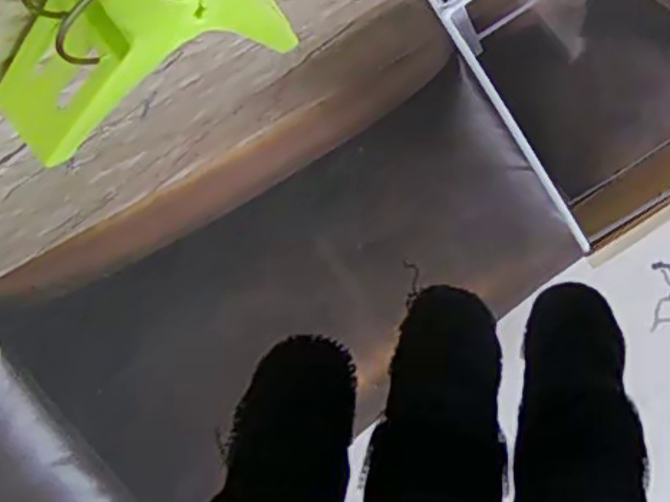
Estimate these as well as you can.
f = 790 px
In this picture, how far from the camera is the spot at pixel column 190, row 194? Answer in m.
0.599 m

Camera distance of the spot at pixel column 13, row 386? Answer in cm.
55.5 cm

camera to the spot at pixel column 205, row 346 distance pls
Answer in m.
0.580 m

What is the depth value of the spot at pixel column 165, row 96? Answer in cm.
39.8 cm

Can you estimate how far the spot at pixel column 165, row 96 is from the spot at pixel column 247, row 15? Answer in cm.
15.2 cm

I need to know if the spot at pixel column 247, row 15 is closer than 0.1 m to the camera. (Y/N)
N

